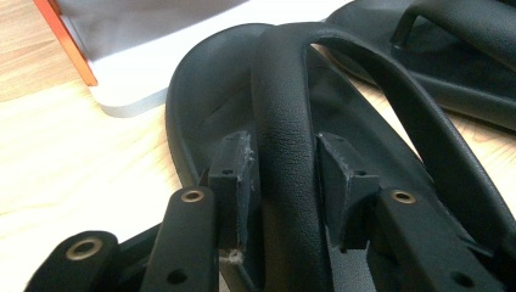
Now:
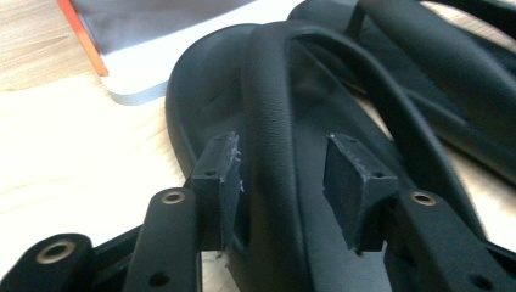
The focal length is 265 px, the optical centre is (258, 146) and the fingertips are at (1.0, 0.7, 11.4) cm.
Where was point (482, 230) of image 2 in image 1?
out of view
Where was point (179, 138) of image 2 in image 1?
[180, 151]
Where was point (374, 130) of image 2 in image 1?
[395, 141]
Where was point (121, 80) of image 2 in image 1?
[111, 90]
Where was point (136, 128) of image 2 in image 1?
[130, 143]
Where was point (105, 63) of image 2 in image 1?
[93, 71]
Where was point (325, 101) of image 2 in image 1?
[341, 110]
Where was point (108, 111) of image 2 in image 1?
[98, 124]
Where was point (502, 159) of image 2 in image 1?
out of view
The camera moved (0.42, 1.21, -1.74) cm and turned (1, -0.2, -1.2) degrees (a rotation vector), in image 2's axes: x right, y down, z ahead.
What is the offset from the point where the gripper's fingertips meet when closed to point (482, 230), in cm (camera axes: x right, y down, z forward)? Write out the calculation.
Match in image 1: out of view, so can't triangulate
Estimated depth ≈ 12.1 cm
Right of the camera ≈ 10.4 cm
Down from the camera ≈ 3.9 cm
Offset = (right, down, depth) - fingertips = (10.4, 3.9, 12.1) - (1.0, 0.7, 11.4) = (9.4, 3.2, 0.7) cm
Between the fingers? no
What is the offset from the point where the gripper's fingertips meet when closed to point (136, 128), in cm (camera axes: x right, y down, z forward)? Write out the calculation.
Match in image 1: (130, 143)
Lens distortion: small
Corrected for the turn = (130, 143) rotated by (-1, 0.2, 1.2) degrees = (131, 145)
Disparity in y = 145 - 128 = 17 px
Pixels from centre = 145 - 146 = -1 px
Depth = (focal length * move down - pixels from centre * move ahead) / disparity = (265 * 1.21 - (-1) * (-1.74)) / 17 = (320.65 - 1.74) / 17 = 318.91 / 17 = 18.8 cm
Right of the camera = (x - centre x) * depth / focal length = (136 - 258) * 18.8 / 265 = -8.7 cm
Down from the camera = (y - centre y) * depth / focal length = (128 - 146) * 18.8 / 265 = -1.3 cm
Offset = (right, down, depth) - fingertips = (-8.7, -1.3, 18.8) - (1.0, 0.7, 11.4) = (-9.7, -2.0, 7.4) cm
Between the fingers? no
